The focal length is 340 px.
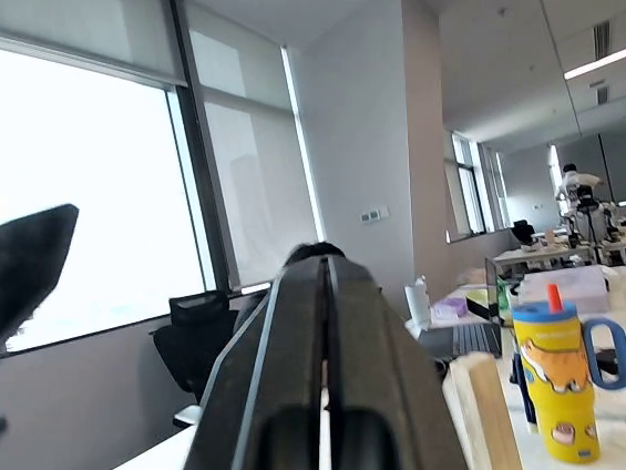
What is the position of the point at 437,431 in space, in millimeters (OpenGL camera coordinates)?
(20, -32, -53)

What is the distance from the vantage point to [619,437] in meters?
0.460

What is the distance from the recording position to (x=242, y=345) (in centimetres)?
6.3

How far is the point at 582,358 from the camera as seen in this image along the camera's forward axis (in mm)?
450

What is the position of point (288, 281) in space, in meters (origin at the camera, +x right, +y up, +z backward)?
(-0.006, -0.011, -0.077)

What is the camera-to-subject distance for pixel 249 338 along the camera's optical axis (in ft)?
0.210

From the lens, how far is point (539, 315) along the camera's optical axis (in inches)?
18.40

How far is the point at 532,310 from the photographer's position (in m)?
0.489

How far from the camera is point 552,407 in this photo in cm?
45.5

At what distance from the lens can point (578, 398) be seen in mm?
440

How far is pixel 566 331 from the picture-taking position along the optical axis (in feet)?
1.477

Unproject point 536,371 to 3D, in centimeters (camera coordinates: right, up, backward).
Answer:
(32.0, -19.6, -46.9)
